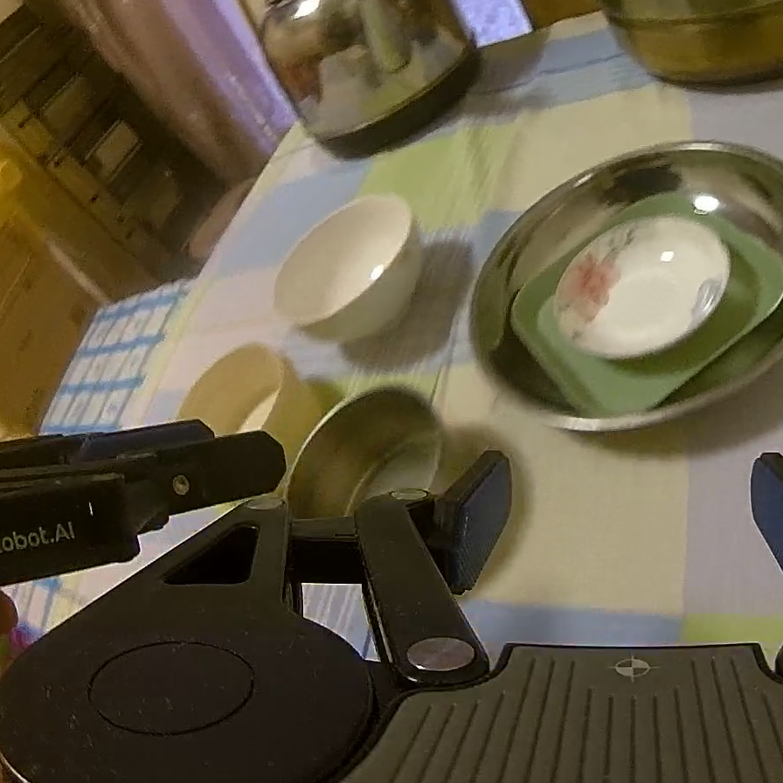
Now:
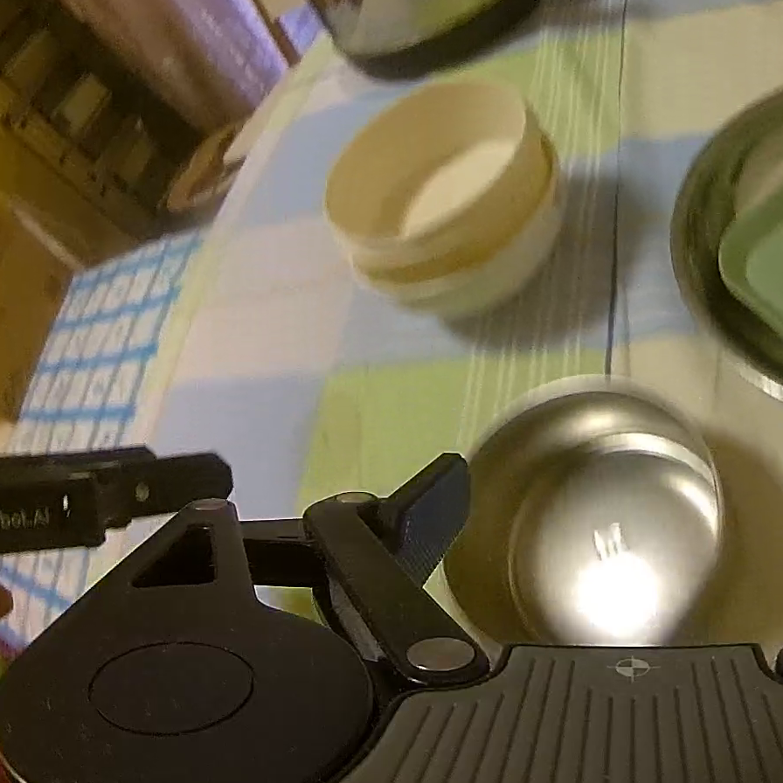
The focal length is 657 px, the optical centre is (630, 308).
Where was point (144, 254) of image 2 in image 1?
[162, 293]
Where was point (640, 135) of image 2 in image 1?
[500, 208]
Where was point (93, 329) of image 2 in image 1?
[111, 357]
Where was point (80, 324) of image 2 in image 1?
[101, 352]
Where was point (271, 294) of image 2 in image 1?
[235, 325]
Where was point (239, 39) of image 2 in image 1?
[260, 99]
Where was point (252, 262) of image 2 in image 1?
[226, 300]
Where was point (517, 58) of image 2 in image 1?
[438, 141]
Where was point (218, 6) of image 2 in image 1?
[241, 68]
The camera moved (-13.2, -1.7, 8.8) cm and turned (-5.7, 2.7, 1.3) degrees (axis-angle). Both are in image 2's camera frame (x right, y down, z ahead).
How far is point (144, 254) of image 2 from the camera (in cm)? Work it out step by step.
Match in image 1: (162, 293)
Lens distortion: too large to triangulate
Depth by eye: about 109.0 cm
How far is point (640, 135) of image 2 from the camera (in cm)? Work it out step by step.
Match in image 1: (500, 208)
Lens distortion: small
With the camera's turn undone = (500, 208) rotated by (5.7, -2.7, -1.3) degrees = (461, 142)
Disparity in x = 461 - 640 = -179 px
Pixels from centre = 461 - 630 = -169 px
Depth = (focal length * move right - pixels from centre * move ahead) / disparity = (657 * (-13.2) - (-169) * 8.8) / (-179) = (-8672.4 - (-1487.2)) / (-179) = -7185.2 / (-179) = 40.1 cm
